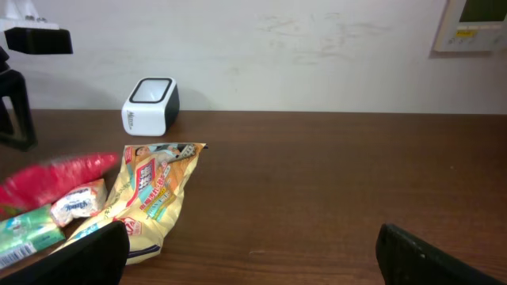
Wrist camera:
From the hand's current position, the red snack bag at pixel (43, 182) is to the left.
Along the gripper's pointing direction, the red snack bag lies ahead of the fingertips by 21 centimeters.
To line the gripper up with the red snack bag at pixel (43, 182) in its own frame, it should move 27 centimeters to the left and 12 centimeters down.
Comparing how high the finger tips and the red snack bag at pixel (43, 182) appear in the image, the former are lower.
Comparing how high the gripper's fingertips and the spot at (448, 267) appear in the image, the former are higher.
